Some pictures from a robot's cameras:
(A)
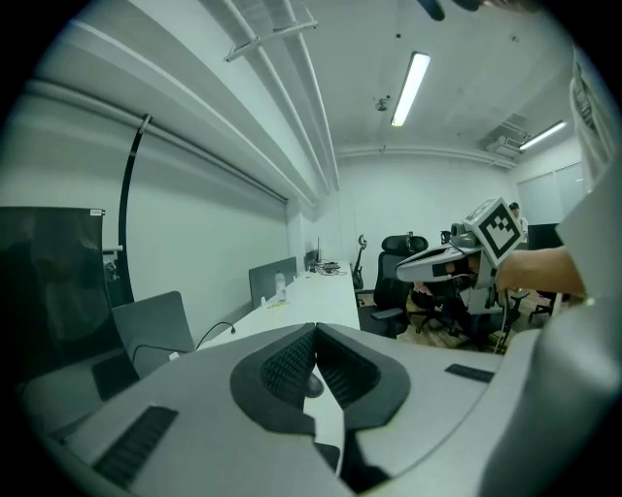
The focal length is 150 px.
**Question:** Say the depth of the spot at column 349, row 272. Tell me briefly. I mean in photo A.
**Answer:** I'd say 177 centimeters.

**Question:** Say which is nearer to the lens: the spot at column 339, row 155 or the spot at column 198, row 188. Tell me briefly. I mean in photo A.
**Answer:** That's the spot at column 198, row 188.

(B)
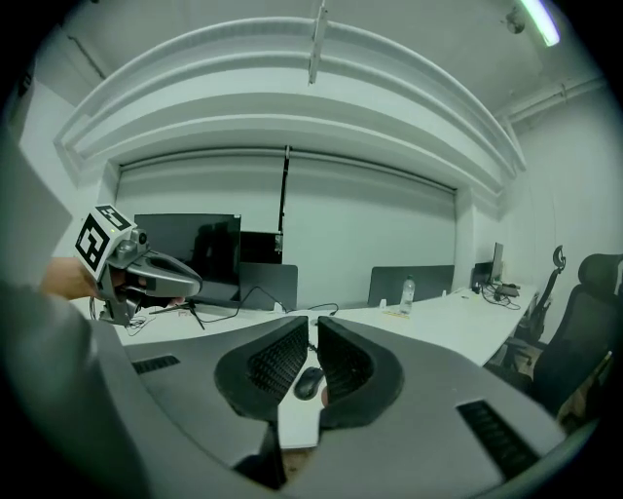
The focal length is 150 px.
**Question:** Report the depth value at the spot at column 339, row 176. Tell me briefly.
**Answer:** Somewhere near 103 centimeters.

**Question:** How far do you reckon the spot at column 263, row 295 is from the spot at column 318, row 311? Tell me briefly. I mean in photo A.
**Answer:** Straight line: 37 centimeters.

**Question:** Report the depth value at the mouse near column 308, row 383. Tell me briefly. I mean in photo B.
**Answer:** The mouse near column 308, row 383 sits about 30 centimeters away.

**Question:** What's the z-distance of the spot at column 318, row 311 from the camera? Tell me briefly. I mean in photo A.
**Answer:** Close to 79 centimeters.

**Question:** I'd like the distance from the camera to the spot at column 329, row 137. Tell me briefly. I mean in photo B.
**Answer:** That's 83 centimeters.

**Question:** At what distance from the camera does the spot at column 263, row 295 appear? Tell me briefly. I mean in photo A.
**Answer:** That's 90 centimeters.

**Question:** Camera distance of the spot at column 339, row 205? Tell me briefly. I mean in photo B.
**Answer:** I'd say 103 centimeters.

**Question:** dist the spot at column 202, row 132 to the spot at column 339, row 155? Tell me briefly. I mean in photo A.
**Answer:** They're about 252 centimeters apart.

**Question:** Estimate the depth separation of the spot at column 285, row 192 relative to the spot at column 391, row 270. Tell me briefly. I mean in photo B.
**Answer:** About 19 centimeters.

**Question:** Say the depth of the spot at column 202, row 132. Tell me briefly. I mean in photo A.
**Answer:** 57 centimeters from the camera.

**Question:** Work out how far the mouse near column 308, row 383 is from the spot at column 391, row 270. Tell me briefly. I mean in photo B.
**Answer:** Best guess: 71 centimeters.

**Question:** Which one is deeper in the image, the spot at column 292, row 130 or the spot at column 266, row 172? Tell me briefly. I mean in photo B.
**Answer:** The spot at column 266, row 172 is further.

